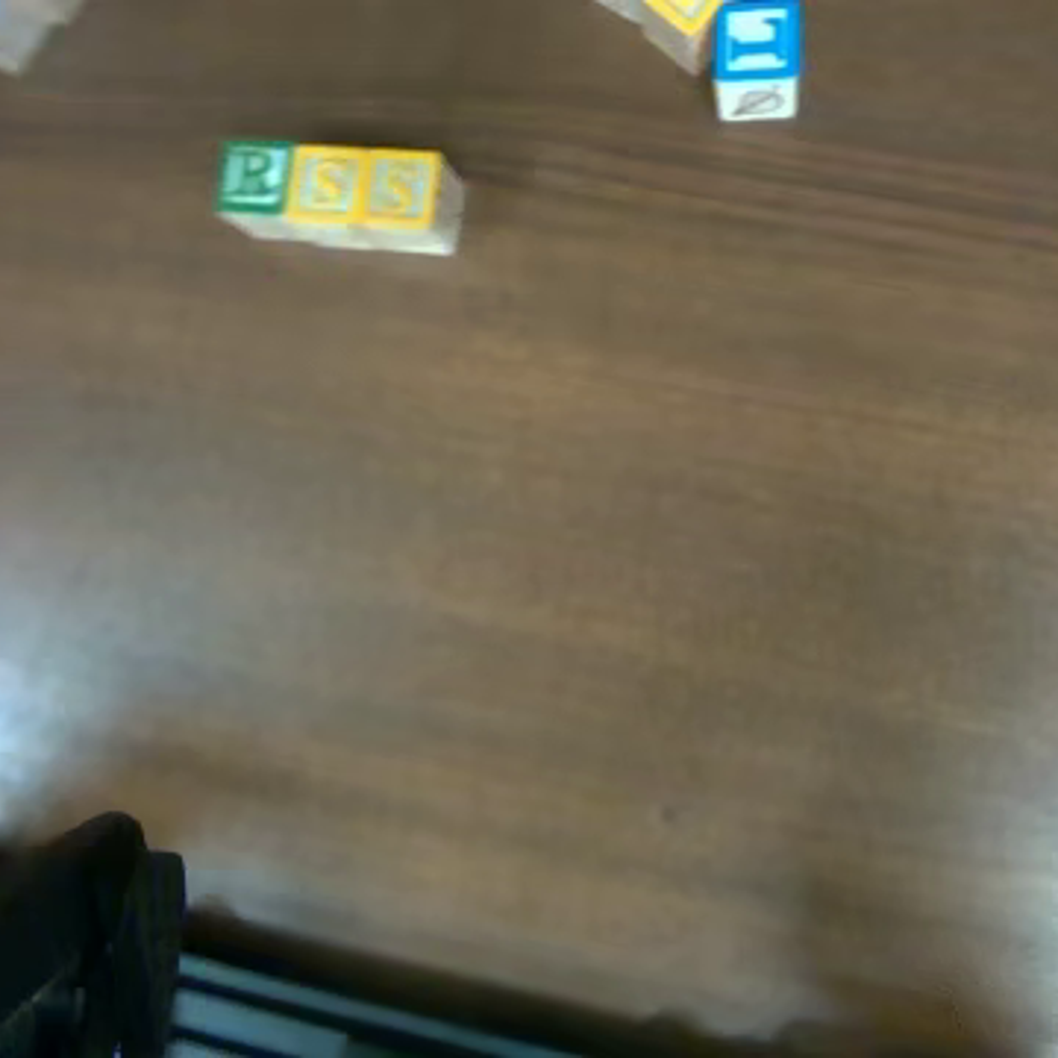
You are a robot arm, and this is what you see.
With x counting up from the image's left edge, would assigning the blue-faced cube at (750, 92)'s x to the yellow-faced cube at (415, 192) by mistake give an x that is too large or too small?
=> Too large
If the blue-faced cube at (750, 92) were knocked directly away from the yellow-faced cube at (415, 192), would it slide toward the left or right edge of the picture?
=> Right
